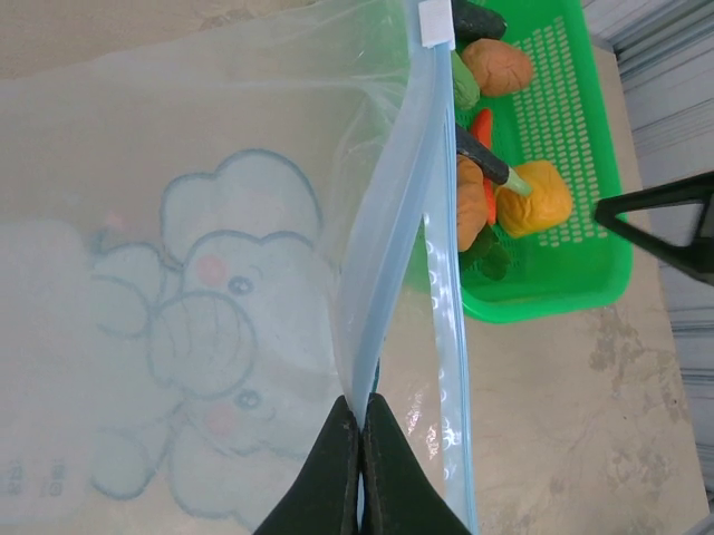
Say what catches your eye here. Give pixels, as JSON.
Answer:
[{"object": "zipper", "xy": [442, 290]}]

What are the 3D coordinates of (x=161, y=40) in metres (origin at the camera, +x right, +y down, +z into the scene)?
(-0.143, -0.168, 0.322)

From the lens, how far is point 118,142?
0.295m

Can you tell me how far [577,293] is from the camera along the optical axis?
394mm

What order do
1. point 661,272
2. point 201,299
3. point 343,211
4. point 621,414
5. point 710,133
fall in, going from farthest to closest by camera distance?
point 661,272
point 710,133
point 621,414
point 343,211
point 201,299

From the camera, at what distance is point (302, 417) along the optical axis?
324 millimetres

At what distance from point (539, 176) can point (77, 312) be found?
1.308 ft

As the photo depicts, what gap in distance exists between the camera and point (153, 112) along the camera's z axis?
1.020 ft

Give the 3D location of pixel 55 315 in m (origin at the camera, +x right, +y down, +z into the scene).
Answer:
(-0.180, 0.031, 0.260)

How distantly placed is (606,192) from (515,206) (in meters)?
0.097

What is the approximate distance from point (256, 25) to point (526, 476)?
496 millimetres

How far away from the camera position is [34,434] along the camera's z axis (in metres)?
0.246

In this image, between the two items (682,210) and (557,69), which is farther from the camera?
(682,210)

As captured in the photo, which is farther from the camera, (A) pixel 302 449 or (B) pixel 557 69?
(B) pixel 557 69

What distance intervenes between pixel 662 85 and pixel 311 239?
701mm

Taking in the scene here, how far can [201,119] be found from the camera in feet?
1.075

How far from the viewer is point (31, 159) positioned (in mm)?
268

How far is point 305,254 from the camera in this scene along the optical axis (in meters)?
0.344
